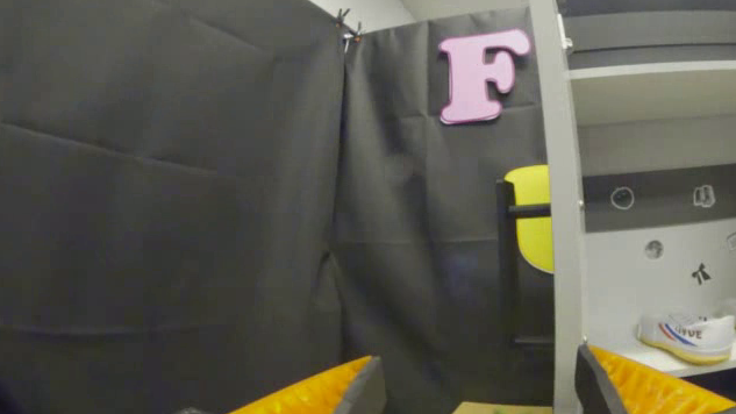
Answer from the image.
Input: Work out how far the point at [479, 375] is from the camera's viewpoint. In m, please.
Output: 0.88 metres
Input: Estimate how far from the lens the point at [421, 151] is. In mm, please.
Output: 1046 millimetres
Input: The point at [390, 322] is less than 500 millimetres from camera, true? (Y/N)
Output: N
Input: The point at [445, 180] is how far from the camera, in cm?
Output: 99 centimetres
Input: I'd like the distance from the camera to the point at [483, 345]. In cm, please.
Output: 89 centimetres
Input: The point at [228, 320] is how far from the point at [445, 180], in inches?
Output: 28 inches
